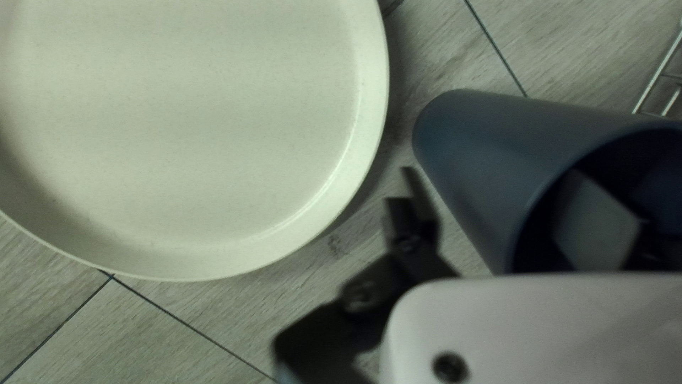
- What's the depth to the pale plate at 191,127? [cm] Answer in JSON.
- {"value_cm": 24.3}
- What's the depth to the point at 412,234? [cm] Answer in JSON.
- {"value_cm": 12.0}
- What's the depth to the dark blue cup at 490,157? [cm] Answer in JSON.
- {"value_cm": 15.8}
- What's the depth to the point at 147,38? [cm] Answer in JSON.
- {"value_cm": 22.0}
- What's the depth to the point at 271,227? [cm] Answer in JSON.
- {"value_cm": 27.3}
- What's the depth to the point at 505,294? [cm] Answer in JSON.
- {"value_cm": 7.9}
